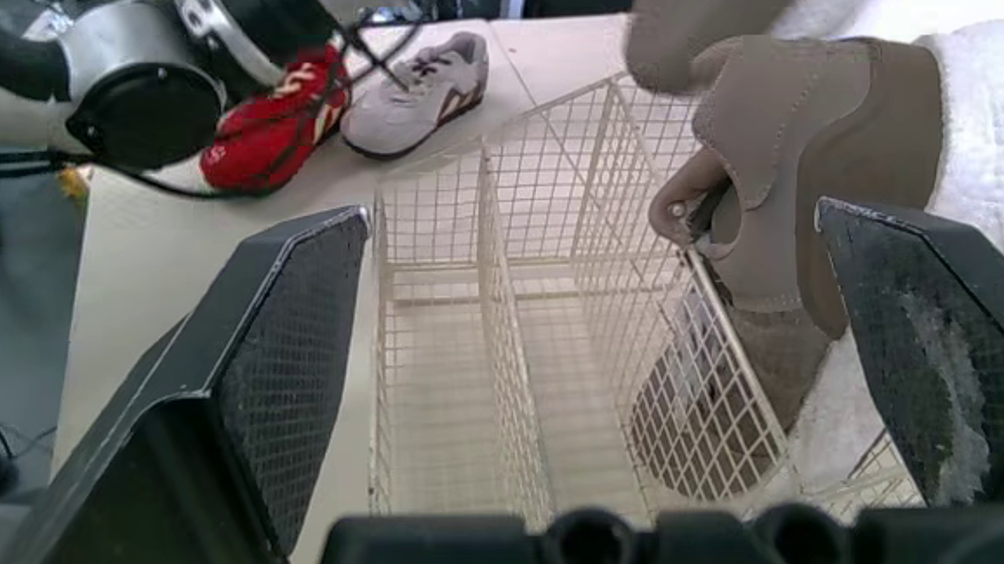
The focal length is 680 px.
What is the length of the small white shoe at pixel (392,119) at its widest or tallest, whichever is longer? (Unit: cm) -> 15.8
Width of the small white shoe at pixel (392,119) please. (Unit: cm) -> 7.3
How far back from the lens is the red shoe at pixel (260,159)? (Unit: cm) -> 52.8
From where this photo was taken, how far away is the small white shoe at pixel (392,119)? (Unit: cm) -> 57.7
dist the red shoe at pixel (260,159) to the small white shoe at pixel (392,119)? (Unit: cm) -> 11.1
